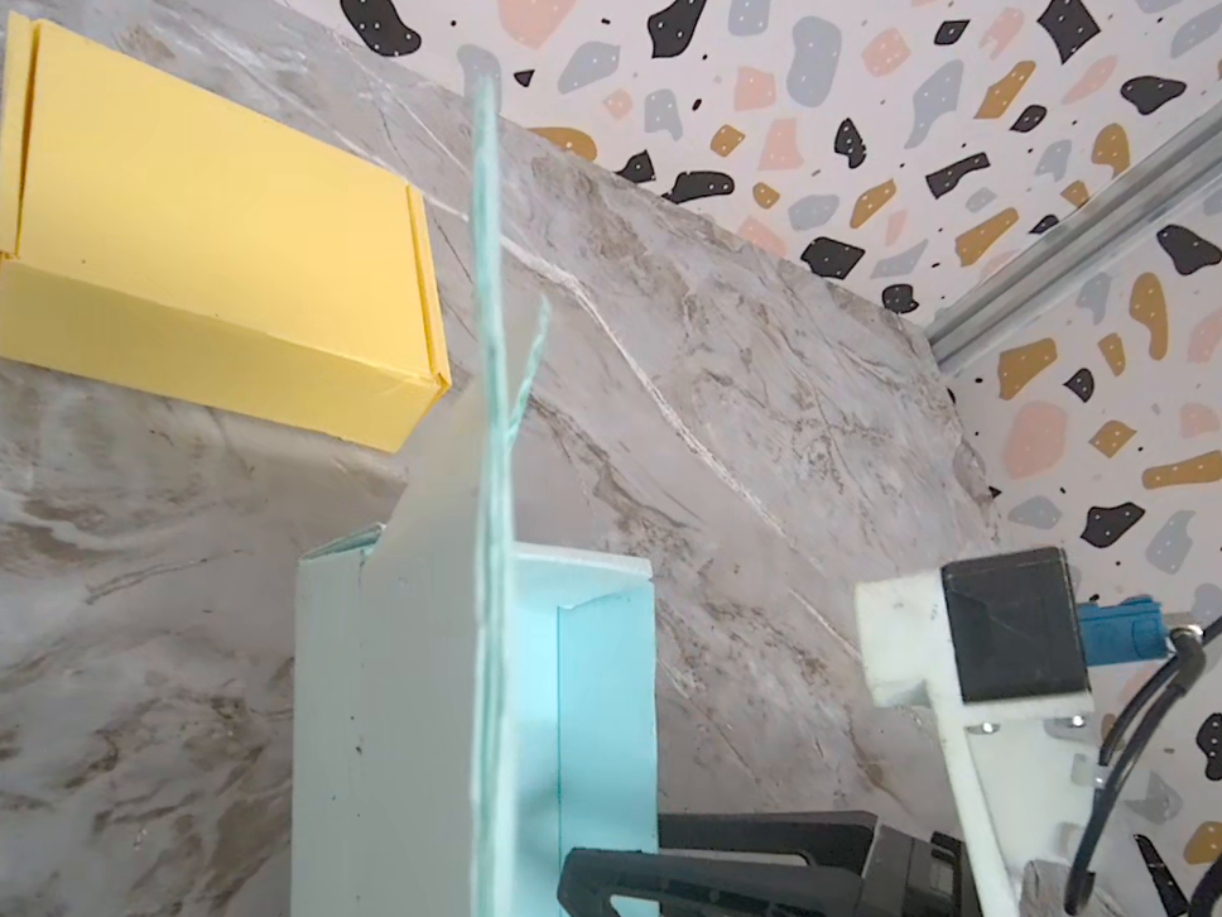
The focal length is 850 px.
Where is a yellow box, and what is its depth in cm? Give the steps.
Position in the image: (211, 259)
Opposite edges: (181, 398), (251, 111)
Apparent span = sqrt((251 - 181)^2 + (398 - 111)^2) = 295 px
True span: about 10.8 cm
Depth = focal length * true span / apparent span = 850 * 10.8 / 295 = 31.1 cm
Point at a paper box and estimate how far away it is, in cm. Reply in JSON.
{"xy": [581, 649], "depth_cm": 27.6}
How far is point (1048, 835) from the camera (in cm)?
18.6
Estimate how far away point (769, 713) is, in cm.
41.7
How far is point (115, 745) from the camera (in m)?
0.25
